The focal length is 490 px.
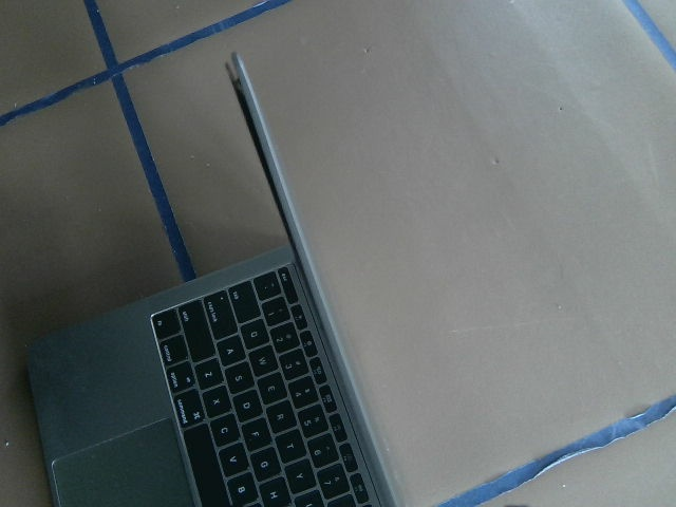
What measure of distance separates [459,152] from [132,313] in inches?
10.40

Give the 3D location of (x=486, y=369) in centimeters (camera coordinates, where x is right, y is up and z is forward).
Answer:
(9.8, -7.4, 32.4)

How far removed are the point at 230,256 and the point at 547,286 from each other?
223mm

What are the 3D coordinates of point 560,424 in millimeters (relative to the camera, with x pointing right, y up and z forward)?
(141, -107, 312)

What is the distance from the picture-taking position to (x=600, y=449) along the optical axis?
307 mm

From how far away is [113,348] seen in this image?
1.126ft

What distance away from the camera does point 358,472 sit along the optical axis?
1.016ft

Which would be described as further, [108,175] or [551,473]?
[108,175]

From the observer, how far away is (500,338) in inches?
12.94

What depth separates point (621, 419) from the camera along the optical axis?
31.0 cm

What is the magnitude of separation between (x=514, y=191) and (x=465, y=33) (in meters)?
0.138

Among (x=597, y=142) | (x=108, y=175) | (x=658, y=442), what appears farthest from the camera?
(x=108, y=175)

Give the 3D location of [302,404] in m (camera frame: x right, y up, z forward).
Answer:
(-0.023, -0.096, 0.321)

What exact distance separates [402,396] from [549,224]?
0.158 m

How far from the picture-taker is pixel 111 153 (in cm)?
38.8

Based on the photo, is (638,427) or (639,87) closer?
(638,427)

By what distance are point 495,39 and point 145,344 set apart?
0.350 m

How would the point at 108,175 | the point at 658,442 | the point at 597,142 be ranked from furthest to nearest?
the point at 108,175 → the point at 597,142 → the point at 658,442

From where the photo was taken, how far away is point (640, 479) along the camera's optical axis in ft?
0.987

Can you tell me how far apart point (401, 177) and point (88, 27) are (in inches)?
11.89

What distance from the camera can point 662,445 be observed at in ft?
0.999

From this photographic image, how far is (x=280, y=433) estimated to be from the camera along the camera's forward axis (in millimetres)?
317

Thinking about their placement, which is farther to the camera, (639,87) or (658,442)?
(639,87)
